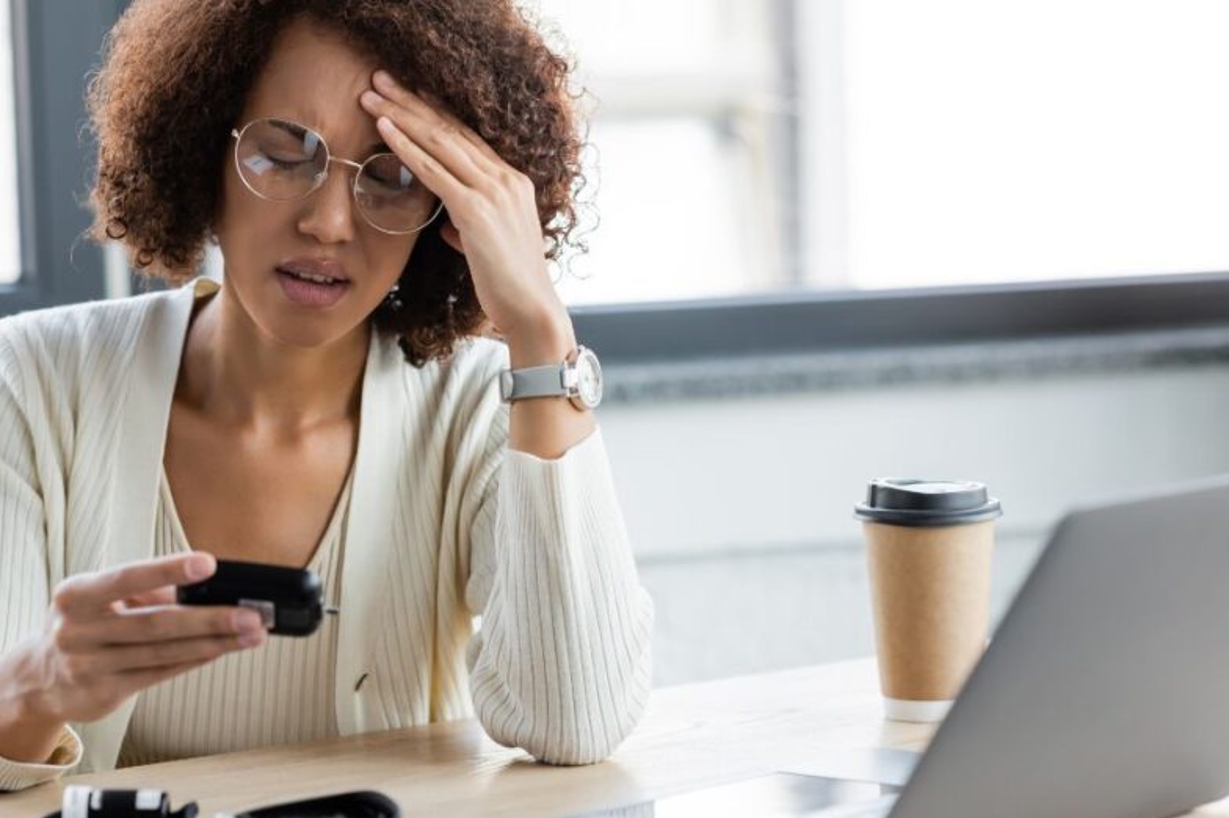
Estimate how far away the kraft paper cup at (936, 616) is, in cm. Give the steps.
Endpoints: (927, 480), (927, 723)
True size ~ 18.6 cm
Size in the image = 723 - 480 = 243 px
Focal length ~ 1920 px
Depth = focal length * true size / size in the image = 1920 * 18.6 / 243 = 147.0 cm
